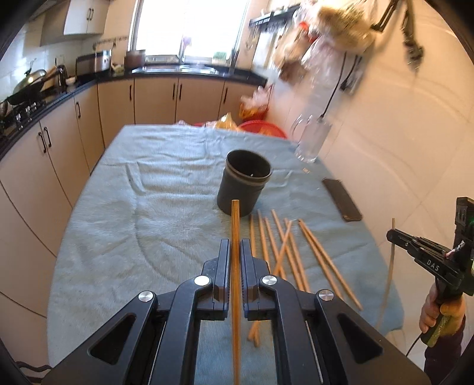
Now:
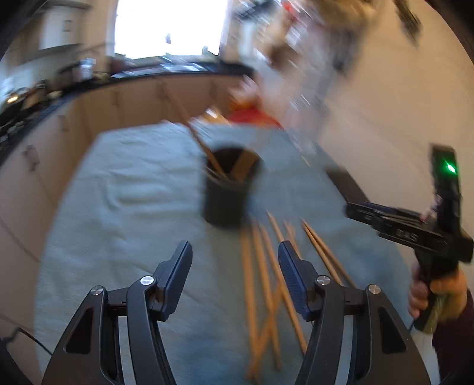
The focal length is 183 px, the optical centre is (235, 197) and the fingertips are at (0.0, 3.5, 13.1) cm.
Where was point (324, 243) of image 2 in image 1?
[316, 240]
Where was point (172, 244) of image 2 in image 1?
[193, 226]
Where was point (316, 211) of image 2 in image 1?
[312, 213]
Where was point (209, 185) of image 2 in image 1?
[229, 182]
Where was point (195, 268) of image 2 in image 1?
[213, 246]
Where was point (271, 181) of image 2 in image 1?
[276, 184]
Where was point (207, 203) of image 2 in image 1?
[224, 197]
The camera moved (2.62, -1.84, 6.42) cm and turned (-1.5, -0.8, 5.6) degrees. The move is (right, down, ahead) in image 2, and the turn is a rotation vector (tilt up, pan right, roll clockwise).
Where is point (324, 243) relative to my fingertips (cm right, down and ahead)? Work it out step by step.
In image 1: (316, 240)
Lens distortion: too large to triangulate
Depth: about 28.1 cm
Right of the camera: about 15.4 cm
Down from the camera: about 8.0 cm
Offset = (right, down, depth) - fingertips = (15.4, 8.0, 28.1) - (0.0, 3.5, 13.1) = (15.4, 4.5, 15.0) cm
Between the fingers? no
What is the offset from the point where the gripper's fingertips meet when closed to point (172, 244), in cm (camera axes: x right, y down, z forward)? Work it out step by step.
In image 1: (193, 226)
Lens distortion: too large to triangulate
Depth: about 24.2 cm
Right of the camera: about -9.0 cm
Down from the camera: about 6.6 cm
Offset = (right, down, depth) - fingertips = (-9.0, 6.6, 24.2) - (0.0, 3.5, 13.1) = (-9.0, 3.1, 11.1) cm
Between the fingers? no
